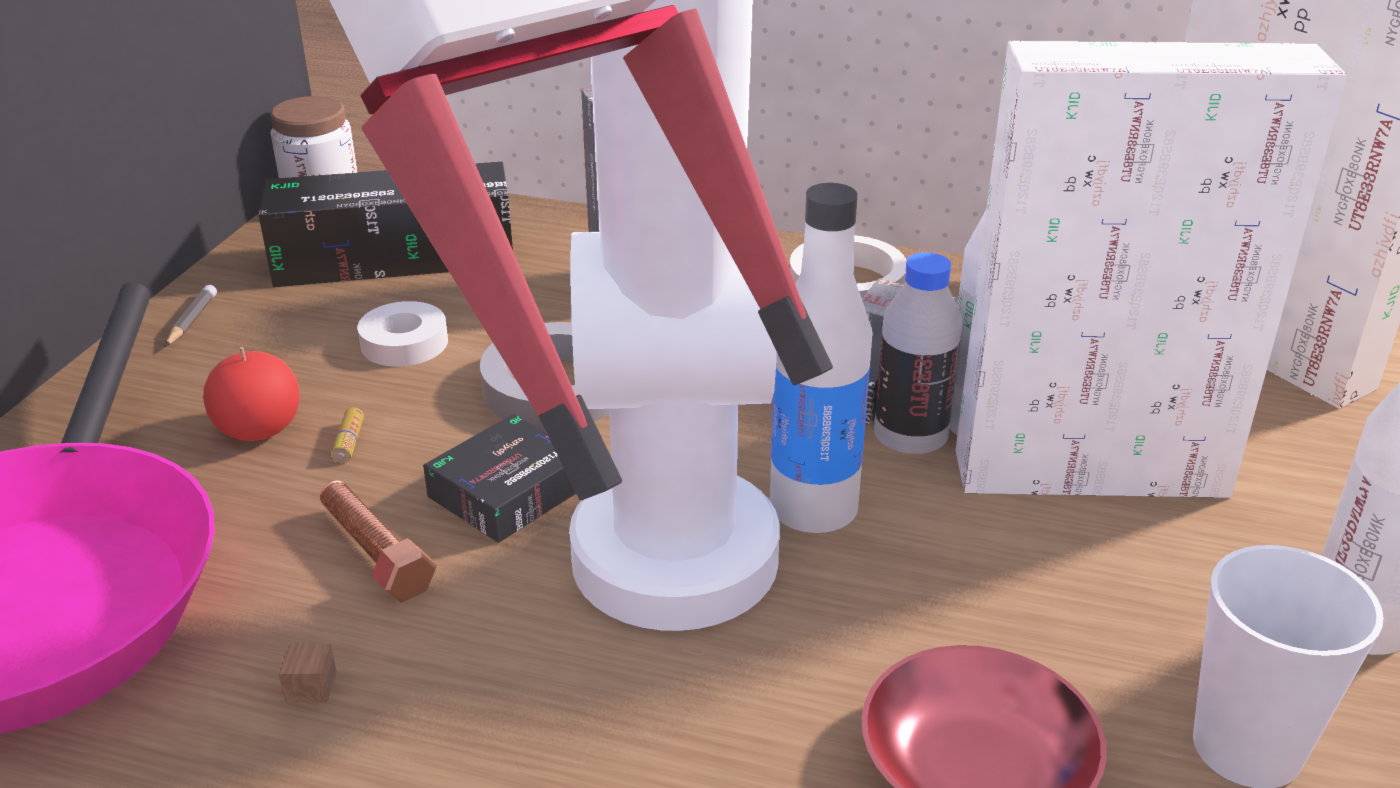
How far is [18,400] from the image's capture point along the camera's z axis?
1.030 m

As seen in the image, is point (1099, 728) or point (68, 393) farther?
point (68, 393)

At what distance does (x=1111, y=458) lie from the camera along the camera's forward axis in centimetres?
91.9

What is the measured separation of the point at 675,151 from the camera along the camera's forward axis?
406mm

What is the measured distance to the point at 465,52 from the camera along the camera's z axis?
35.0 centimetres

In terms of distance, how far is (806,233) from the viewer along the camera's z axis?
811 mm

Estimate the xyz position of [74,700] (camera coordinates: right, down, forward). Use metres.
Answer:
(-0.349, 0.171, 0.764)

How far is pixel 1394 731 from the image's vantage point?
2.499 feet

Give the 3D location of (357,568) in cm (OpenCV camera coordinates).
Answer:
(-21.9, 11.1, 87.5)

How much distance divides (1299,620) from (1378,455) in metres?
0.103

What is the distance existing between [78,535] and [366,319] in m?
0.287

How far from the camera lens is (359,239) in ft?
3.827

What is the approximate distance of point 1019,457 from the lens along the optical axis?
0.920 meters

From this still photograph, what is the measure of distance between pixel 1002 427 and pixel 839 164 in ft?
2.345

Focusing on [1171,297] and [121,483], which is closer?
[1171,297]

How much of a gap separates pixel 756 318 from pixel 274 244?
582 mm

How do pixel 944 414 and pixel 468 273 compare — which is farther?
pixel 944 414
